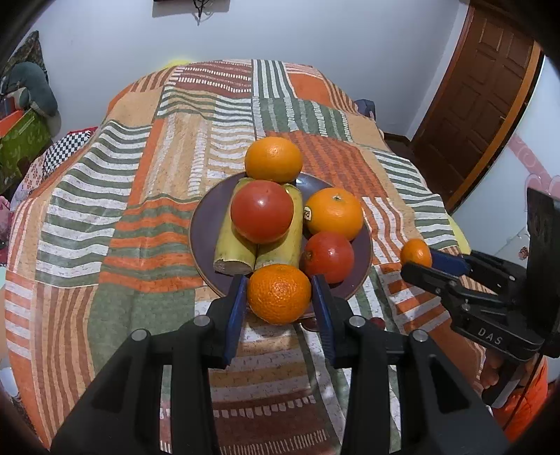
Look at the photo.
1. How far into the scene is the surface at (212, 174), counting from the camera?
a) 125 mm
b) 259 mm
b
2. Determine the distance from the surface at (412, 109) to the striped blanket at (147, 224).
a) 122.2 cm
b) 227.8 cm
b
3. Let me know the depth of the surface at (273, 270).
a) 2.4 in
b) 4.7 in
b
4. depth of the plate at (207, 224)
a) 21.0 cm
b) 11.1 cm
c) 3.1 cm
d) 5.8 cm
a
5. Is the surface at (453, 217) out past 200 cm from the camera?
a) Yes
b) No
b
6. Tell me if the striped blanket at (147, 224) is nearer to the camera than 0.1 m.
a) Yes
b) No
b
